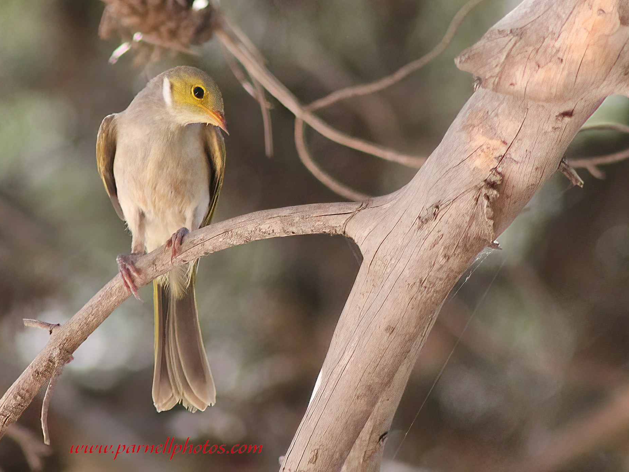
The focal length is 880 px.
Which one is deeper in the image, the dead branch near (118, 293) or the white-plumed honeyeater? the white-plumed honeyeater
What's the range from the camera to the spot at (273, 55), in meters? ~0.557 meters
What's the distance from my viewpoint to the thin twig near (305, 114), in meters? ~0.409 meters
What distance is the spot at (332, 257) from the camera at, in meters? ~0.560 meters
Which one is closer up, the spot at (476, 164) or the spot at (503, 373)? the spot at (476, 164)
